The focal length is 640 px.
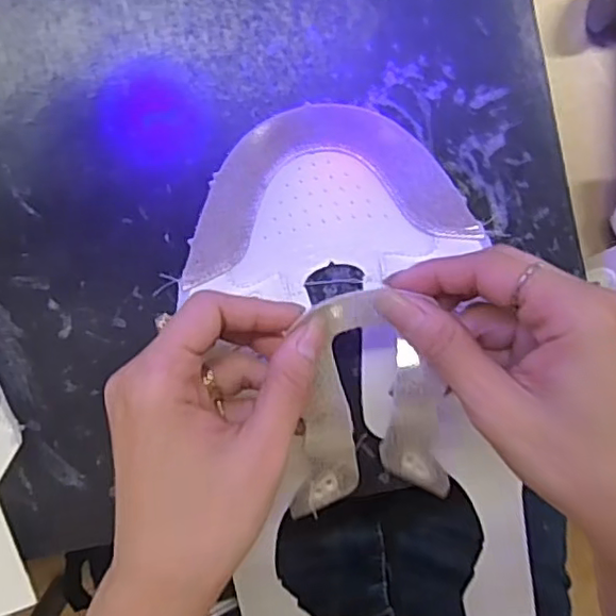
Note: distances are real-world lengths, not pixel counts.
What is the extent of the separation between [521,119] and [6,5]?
25.3 cm

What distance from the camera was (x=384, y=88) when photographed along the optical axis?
0.304m

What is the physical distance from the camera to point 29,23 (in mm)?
282

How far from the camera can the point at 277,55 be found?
0.298m

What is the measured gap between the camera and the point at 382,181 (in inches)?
11.74

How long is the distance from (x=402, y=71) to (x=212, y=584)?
23.7cm

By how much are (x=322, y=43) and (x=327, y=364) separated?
0.154 m

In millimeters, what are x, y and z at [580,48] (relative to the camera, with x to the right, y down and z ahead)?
(142, -138, 332)

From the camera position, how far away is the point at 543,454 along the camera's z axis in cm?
23.9

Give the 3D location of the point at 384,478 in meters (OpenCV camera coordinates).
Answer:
(0.035, 0.079, 0.320)

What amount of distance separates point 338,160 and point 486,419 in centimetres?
13.4

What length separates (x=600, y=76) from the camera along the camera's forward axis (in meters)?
0.335

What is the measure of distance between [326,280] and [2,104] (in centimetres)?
17.5

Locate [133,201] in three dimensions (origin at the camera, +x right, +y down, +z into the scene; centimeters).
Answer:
(-8.4, -5.3, 29.7)

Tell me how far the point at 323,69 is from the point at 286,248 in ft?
0.292

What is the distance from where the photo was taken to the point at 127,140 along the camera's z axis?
0.965 ft

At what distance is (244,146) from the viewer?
0.284 meters

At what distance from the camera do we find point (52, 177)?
0.292m
